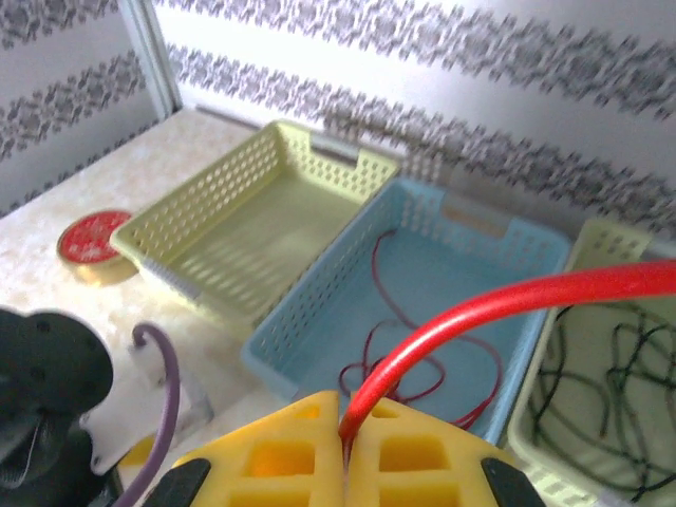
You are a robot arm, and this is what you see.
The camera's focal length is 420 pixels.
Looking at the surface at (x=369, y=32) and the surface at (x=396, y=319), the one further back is the surface at (x=369, y=32).
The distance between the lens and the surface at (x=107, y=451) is 261 mm.
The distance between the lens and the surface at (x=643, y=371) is 418 mm.
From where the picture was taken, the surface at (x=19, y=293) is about 499 mm away.
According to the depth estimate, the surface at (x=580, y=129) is 482 mm from the camera.
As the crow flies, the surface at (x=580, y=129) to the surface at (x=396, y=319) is 310 mm.
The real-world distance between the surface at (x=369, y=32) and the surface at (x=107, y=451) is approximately 537 mm.
